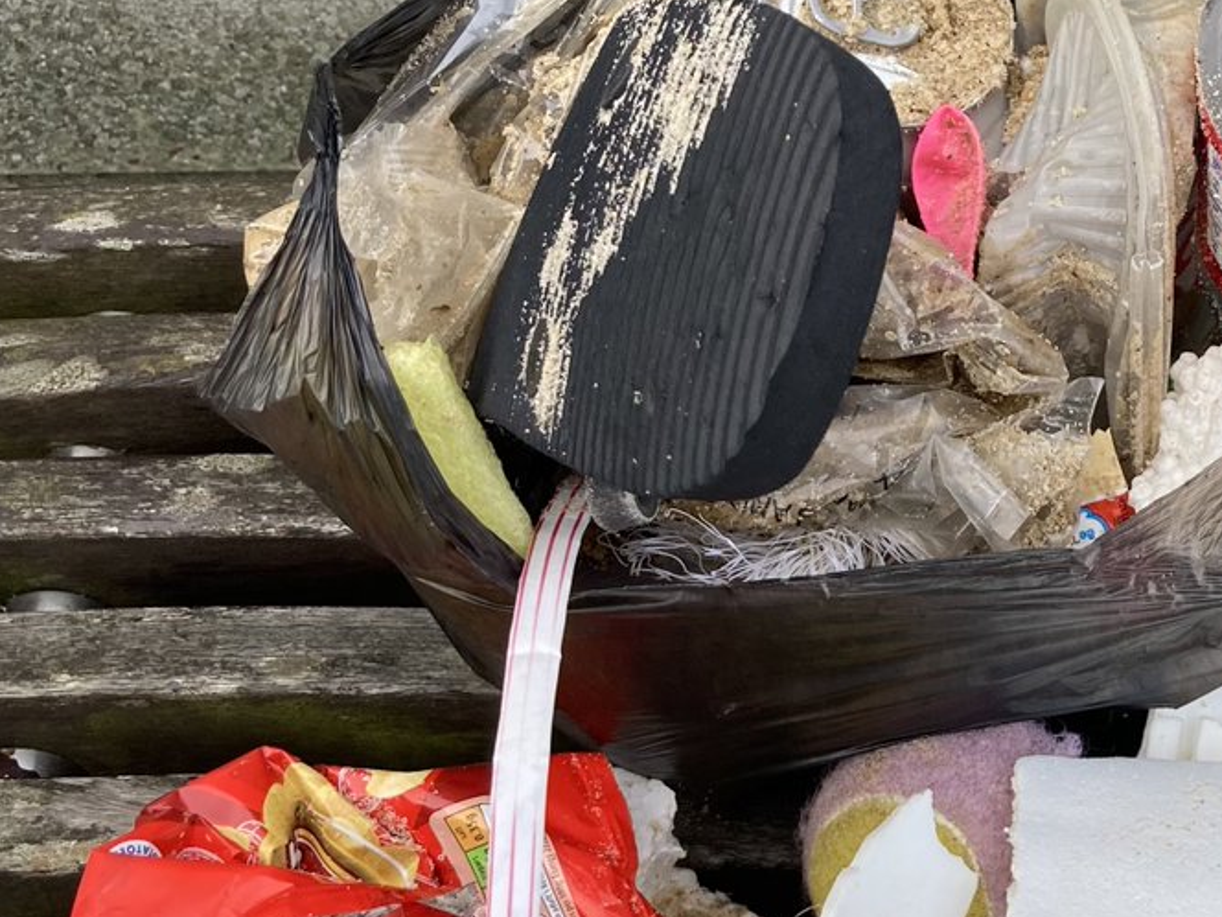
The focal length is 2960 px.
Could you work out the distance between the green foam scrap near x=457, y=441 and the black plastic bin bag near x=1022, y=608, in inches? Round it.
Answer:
5 inches
